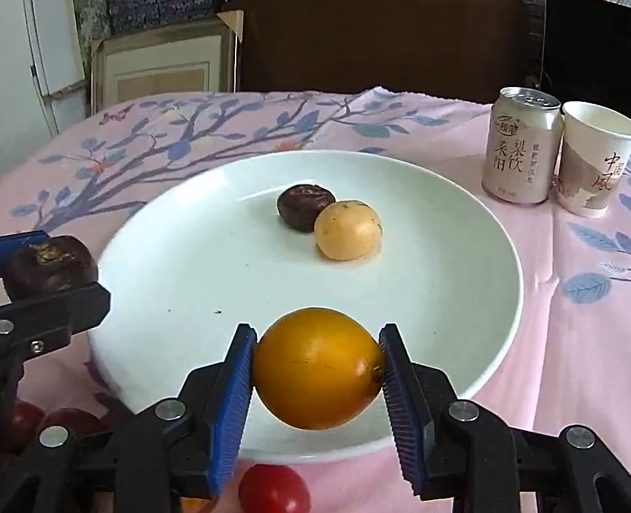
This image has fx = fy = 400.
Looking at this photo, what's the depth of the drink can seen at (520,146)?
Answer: Approximately 0.281 m.
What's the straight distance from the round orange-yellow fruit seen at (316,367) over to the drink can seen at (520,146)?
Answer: Approximately 0.266 m.
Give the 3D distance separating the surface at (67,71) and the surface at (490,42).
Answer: Approximately 1.456 m.
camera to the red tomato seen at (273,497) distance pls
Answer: Approximately 0.134 m.
